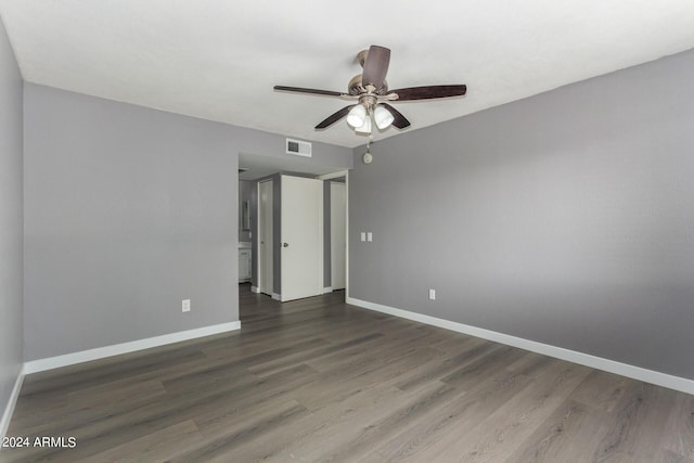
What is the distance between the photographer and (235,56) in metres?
2.28

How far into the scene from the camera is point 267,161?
14.2ft

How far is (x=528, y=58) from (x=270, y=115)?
2435mm

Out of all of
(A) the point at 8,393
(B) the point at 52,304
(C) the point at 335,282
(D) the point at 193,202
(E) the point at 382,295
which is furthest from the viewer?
(C) the point at 335,282

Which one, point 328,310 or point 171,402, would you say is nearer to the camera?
point 171,402

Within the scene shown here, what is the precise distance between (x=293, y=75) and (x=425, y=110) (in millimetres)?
1486

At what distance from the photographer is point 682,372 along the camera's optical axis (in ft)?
7.45

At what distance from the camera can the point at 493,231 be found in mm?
3311

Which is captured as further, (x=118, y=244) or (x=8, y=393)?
(x=118, y=244)

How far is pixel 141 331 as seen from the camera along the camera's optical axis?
3113 mm

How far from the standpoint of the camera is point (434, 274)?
3.86 metres

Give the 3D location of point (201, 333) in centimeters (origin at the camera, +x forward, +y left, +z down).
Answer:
(349, 162, 113)

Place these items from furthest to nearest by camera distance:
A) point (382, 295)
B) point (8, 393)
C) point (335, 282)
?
point (335, 282), point (382, 295), point (8, 393)

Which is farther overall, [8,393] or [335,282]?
[335,282]

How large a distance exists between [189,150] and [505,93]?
10.7 feet

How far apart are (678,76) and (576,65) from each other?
667 millimetres

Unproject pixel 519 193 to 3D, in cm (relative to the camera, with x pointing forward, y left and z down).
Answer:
(310, -171, -37)

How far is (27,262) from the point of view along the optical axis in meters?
2.58

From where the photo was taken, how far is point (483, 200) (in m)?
3.39

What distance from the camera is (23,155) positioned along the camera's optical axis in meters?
2.55

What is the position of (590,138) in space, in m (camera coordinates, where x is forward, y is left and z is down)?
(2.67, -2.07, -0.79)

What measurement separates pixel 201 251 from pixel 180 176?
2.75ft

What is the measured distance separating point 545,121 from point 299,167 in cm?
318
